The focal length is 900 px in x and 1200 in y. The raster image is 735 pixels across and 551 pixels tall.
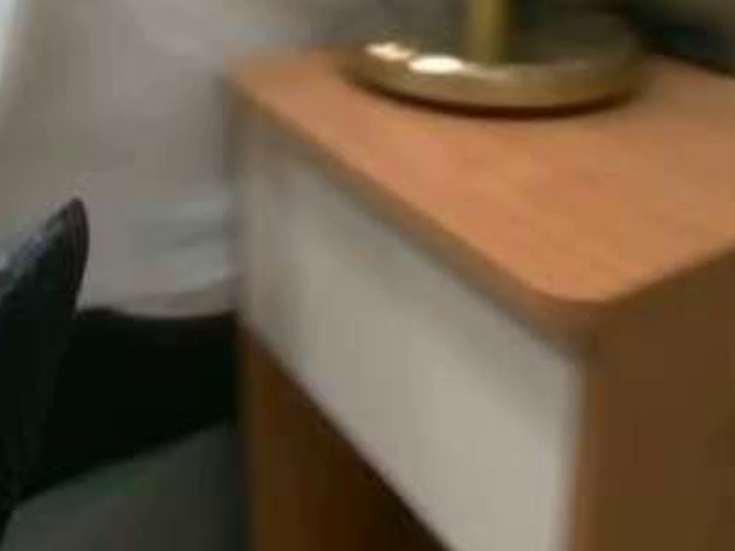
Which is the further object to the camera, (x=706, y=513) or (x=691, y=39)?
(x=691, y=39)

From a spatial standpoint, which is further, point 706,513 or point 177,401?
point 177,401

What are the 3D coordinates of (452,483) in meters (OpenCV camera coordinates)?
(0.048, 0.087, 0.506)

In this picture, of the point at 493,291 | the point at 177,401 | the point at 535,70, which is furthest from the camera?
the point at 177,401

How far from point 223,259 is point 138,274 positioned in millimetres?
68

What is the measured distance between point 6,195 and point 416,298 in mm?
298

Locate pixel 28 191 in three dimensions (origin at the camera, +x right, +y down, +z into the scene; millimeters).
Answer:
(-233, -44, 622)

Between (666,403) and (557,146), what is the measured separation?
5.97 inches

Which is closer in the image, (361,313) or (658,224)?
(658,224)

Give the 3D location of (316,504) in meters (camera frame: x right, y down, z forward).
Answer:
(-0.046, 0.156, 0.833)

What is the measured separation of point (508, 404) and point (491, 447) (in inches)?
1.11

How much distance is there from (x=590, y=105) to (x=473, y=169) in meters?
0.133

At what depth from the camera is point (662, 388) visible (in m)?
0.415

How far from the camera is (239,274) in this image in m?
0.728

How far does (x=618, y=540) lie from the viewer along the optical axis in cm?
43.3

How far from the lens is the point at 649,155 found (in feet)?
1.680

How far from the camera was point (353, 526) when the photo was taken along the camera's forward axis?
0.863 m

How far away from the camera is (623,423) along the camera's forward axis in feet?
1.336

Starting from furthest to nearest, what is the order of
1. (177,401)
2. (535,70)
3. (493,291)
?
(177,401) > (535,70) > (493,291)

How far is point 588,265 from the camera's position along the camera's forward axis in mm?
405

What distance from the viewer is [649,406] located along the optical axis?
0.414 metres

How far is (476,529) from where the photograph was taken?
1.616 feet

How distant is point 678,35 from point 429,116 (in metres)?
0.235
